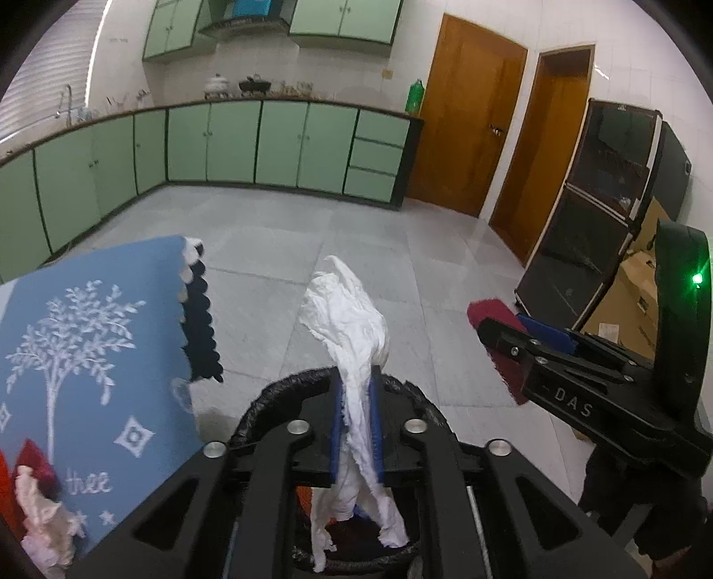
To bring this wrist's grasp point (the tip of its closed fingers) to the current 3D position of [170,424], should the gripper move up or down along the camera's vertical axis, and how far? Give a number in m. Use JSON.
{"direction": "down", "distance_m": 0.047}

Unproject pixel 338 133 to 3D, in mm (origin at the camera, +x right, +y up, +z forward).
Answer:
(-134, 1203, 1665)

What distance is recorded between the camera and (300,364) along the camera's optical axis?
805mm

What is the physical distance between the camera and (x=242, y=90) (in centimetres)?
158.2

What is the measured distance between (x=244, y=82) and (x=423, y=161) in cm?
172.4

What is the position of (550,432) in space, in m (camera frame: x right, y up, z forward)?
(0.685, -0.456, 0.709)

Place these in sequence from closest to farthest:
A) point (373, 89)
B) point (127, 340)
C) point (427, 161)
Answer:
1. point (127, 340)
2. point (373, 89)
3. point (427, 161)

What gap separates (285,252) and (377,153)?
107.2 cm

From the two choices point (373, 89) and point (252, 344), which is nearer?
point (252, 344)

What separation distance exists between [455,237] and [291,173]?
131.8 cm

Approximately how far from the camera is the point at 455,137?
80.38 inches

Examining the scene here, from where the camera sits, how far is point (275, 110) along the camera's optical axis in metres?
1.545

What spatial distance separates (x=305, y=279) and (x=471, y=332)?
2.409 feet

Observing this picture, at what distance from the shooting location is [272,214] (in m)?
1.595

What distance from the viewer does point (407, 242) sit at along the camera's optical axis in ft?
5.284

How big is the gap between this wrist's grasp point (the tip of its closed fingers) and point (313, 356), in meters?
0.731

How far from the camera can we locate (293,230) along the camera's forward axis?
4.866 feet

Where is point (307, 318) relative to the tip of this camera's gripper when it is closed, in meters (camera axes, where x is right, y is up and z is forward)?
(-0.028, 0.026, 0.023)

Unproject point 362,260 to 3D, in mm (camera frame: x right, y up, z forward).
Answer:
(28, 214, 1345)

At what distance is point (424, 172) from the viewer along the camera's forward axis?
2.280m

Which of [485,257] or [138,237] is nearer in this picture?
[138,237]

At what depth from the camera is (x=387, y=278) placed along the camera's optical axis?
1.257 metres

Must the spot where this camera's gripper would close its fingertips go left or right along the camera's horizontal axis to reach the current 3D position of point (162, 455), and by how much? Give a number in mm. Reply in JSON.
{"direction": "left", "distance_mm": 121}

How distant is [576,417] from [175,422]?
0.227m

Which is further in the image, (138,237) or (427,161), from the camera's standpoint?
(427,161)

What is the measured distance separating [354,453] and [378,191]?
2050mm

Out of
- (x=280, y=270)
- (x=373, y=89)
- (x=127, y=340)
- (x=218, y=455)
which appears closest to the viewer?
(x=218, y=455)
